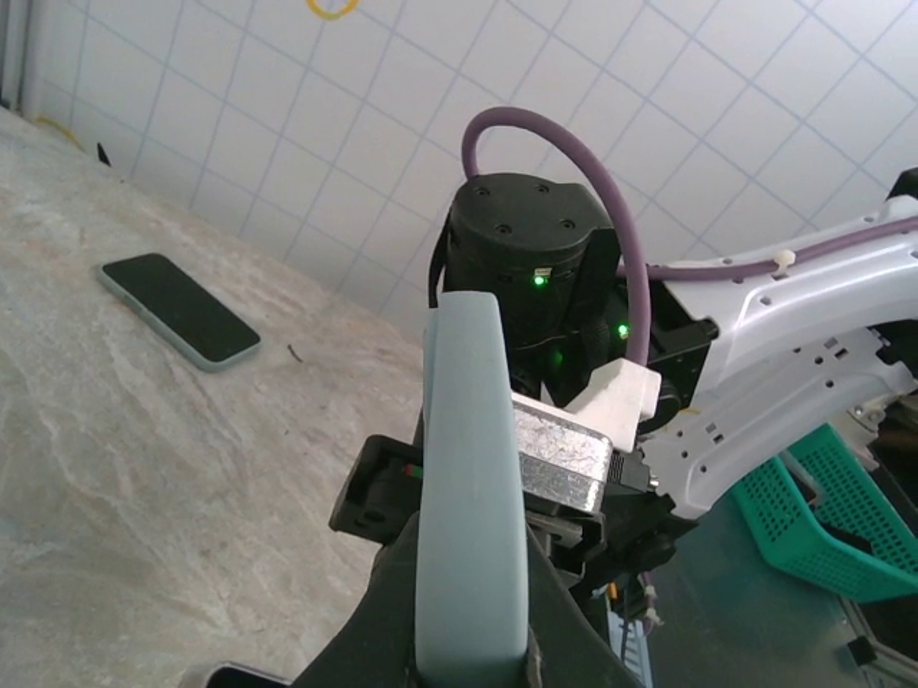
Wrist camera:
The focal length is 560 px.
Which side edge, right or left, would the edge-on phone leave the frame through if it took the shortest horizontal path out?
Left.

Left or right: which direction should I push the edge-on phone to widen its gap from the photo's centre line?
Left.

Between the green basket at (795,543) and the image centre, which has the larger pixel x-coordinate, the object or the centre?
The object.

